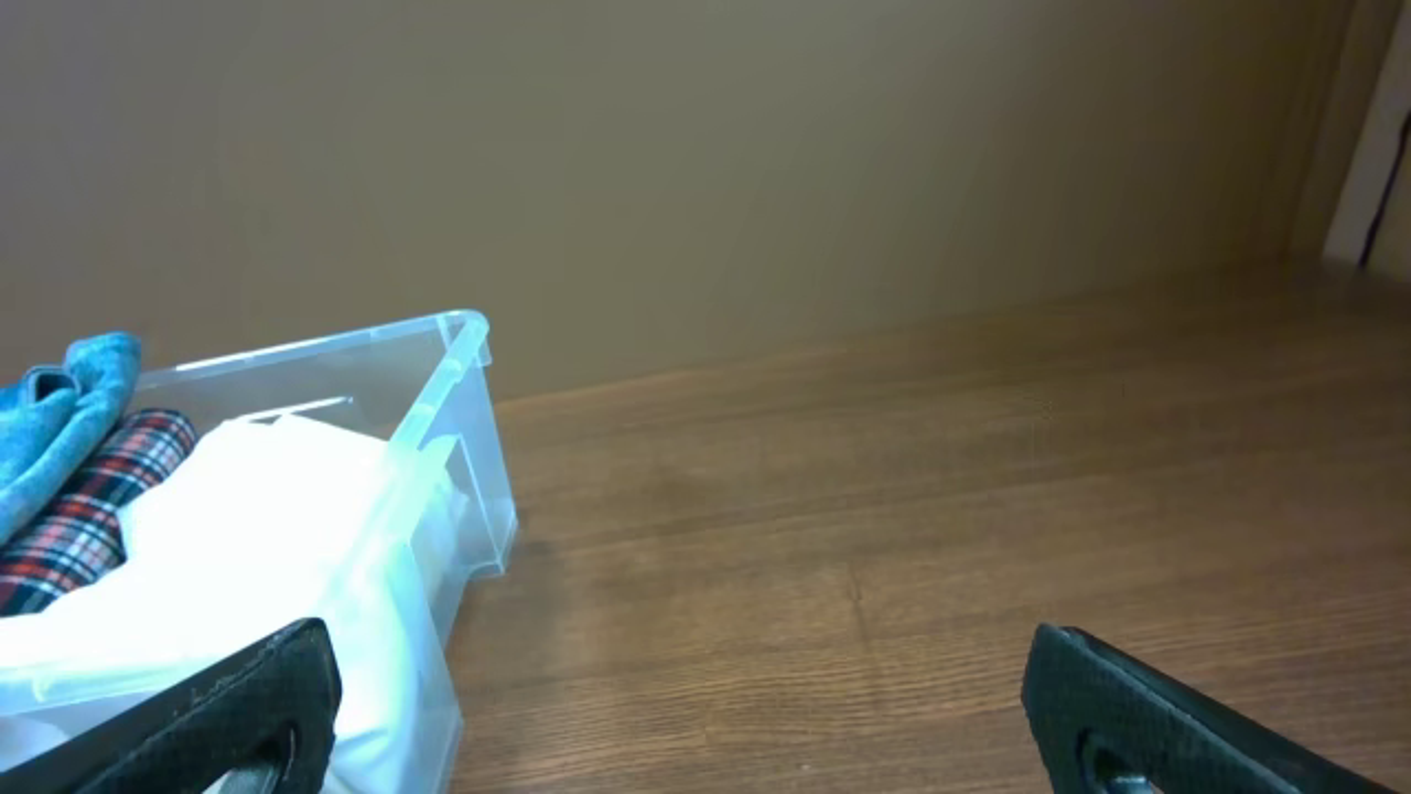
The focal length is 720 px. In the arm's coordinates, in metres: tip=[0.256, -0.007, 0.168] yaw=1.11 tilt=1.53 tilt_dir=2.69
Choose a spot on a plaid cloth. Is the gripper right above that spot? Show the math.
Plaid cloth: pixel (100, 519)
Spot straight below the gripper: below the picture
Offset right in the picture ≈ -0.301 m
Offset up in the picture ≈ 0.199 m
Picture right, in the arm's axes = (cos(yaw), sin(yaw)) = (cos(1.11), sin(1.11)) = (0.445, 0.896)
Picture up, in the arm's axes = (-sin(yaw), cos(yaw)) = (-0.896, 0.445)
Move = offset right × picture right + offset up × picture up = -0.301 × (0.445, 0.896) + 0.199 × (-0.896, 0.445) = (-0.312, -0.181) m
Target = tip + move = (0.256, -0.007) + (-0.312, -0.181) = (-0.056, -0.188) m
Length of the move = √((-0.312)² + (-0.181)²) = 0.361 m
Lined up (within 0.02 m)? 0.361 ≥ 0.02, so no
